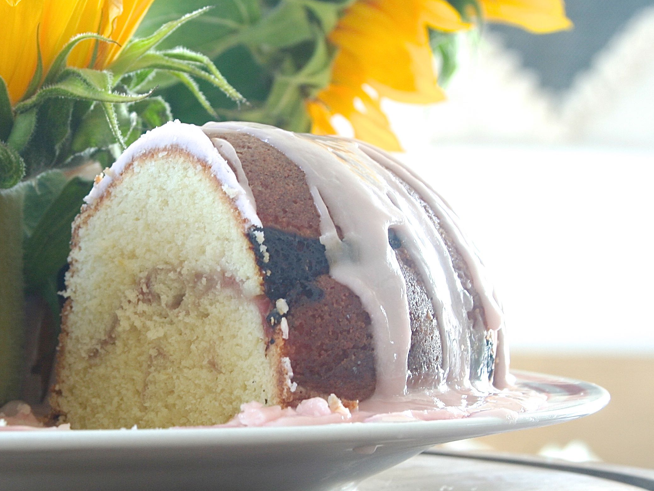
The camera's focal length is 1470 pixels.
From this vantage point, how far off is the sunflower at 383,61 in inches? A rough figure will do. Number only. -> 20
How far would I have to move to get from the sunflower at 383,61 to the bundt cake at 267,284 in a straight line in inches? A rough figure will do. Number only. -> 5
